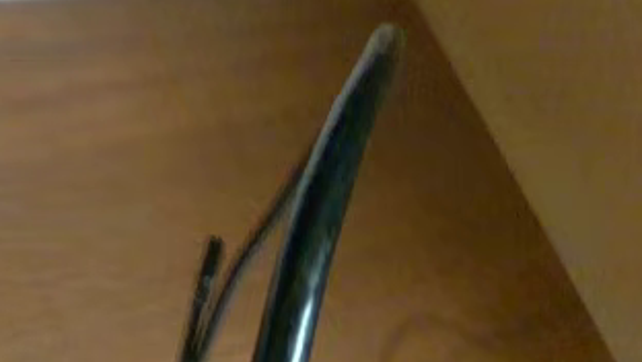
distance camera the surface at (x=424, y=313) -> 56cm or so.
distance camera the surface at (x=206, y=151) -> 55cm or so.
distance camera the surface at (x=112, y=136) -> 52cm or so.
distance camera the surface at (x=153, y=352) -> 45cm or so.
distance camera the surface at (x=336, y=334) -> 52cm or so.
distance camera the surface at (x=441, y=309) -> 57cm or so.
